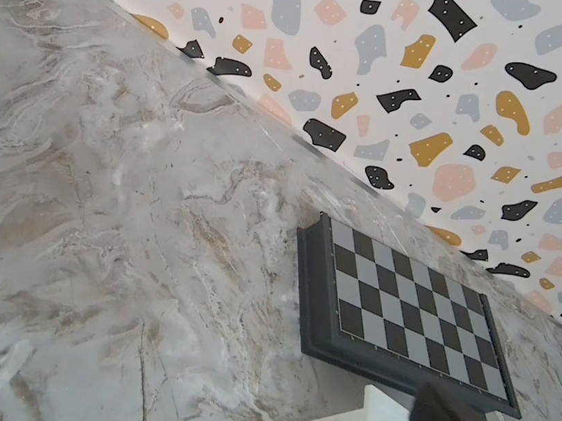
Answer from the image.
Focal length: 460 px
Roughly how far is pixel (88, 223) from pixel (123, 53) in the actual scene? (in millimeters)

Around 193 millimeters.

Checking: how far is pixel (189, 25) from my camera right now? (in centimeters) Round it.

Around 52 centimeters.

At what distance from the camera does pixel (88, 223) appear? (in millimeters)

Around 350 millimeters.

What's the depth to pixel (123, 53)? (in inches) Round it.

Around 18 inches.

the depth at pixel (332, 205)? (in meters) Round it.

Around 0.57 meters.

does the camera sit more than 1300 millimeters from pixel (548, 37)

No.

